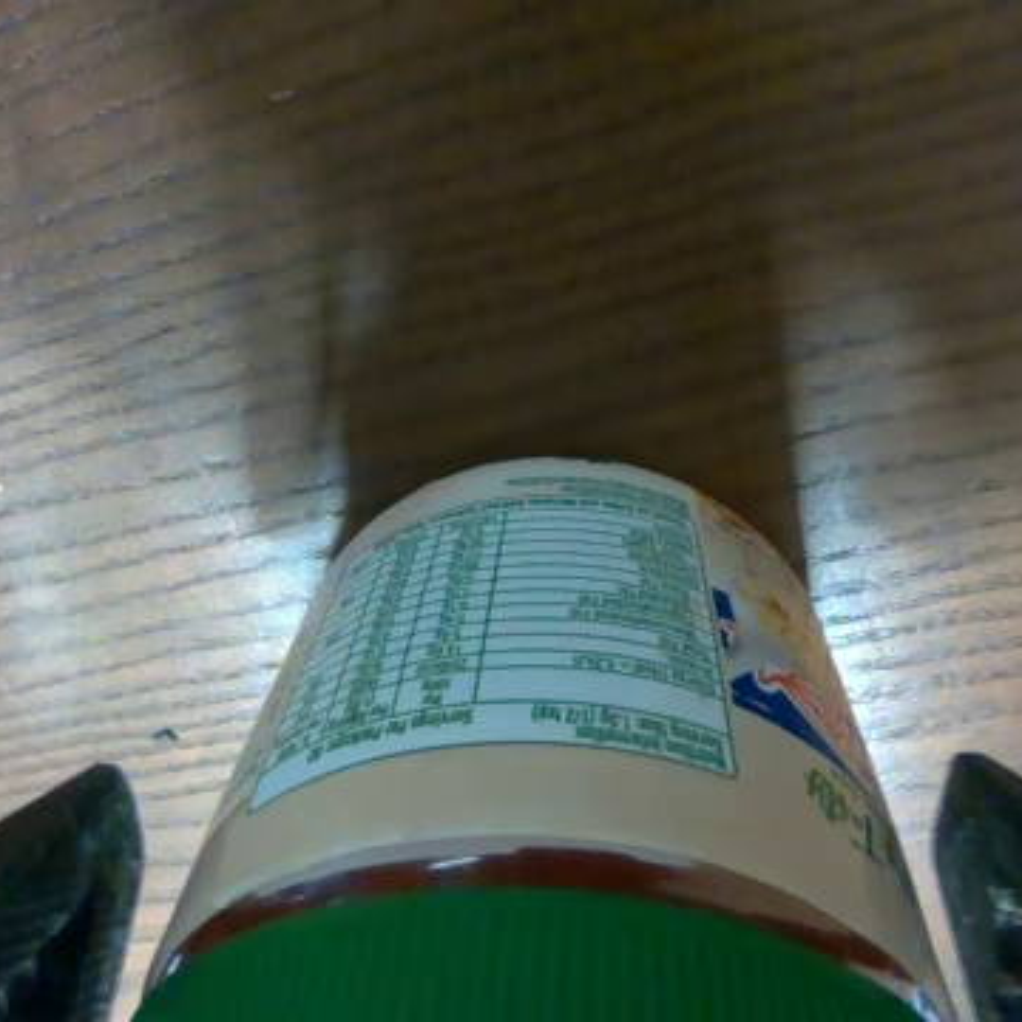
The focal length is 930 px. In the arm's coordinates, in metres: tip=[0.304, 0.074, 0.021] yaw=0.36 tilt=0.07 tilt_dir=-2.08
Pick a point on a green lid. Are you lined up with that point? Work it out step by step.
Green lid: at (509, 952)
Going straight down, the gripper lands at: (536, 646)
Error right in the image ≈ 0.002 m
Error up in the image ≈ 0.025 m (measured in the arm's xy plane; from this camera angle, the point appears below the landing spot)
Image right, in the arm's axes = (cos(yaw), sin(yaw)) = (cos(0.36), sin(0.36)) = (0.936, 0.352)
Image up, in the arm's axes = (-sin(yaw), cos(yaw)) = (-0.352, 0.936)
Move = error right * image right + error up * image up = 0.002 * (0.936, 0.352) + 0.025 * (-0.352, 0.936) = (-0.007, 0.024) m
Goal = tip + move = (0.304, 0.074) + (-0.007, 0.024) = (0.297, 0.098) m
Length of the move = sqrt((-0.007)^2 + 0.024^2) = 0.025 m
Lined up (within 0.02 m)? 0.025 >= 0.02, so no
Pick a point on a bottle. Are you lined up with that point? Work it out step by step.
Bottle: at (552, 821)
Going straight down, the gripper lands at: (536, 646)
Error right in the image ≈ 0.004 m
Error up in the image ≈ 0.027 m (measured in the arm's xy plane; from this camera angle, the point appears below the landing spot)
Image right, in the arm's axes = (cos(yaw), sin(yaw)) = (cos(0.36), sin(0.36)) = (0.936, 0.352)
Image up, in the arm's axes = (-sin(yaw), cos(yaw)) = (-0.352, 0.936)
Move = error right * image right + error up * image up = 0.004 * (0.936, 0.352) + 0.027 * (-0.352, 0.936) = (-0.006, 0.027) m
Goal = tip + move = (0.304, 0.074) + (-0.006, 0.027) = (0.298, 0.101) m
Length of the move = sqrt((-0.006)^2 + 0.027^2) = 0.028 m
Lined up (within 0.02 m)? 0.028 >= 0.02, so no
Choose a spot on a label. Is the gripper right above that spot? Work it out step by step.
Label: at (560, 682)
Going straight down, the gripper lands at: (536, 646)
Error right in the image ≈ 0.004 m
Error up in the image ≈ 0.028 m (measured in the arm's xy plane; from this camera angle, the point appears below the landing spot)
Image right, in the arm's axes = (cos(yaw), sin(yaw)) = (cos(0.36), sin(0.36)) = (0.936, 0.352)
Image up, in the arm's axes = (-sin(yaw), cos(yaw)) = (-0.352, 0.936)
Move = error right * image right + error up * image up = 0.004 * (0.936, 0.352) + 0.028 * (-0.352, 0.936) = (-0.006, 0.028) m
Goal = tip + move = (0.304, 0.074) + (-0.006, 0.028) = (0.298, 0.102) m
Length of the move = sqrt((-0.006)^2 + 0.028^2) = 0.029 m
Lined up (within 0.02 m)? 0.029 >= 0.02, so no
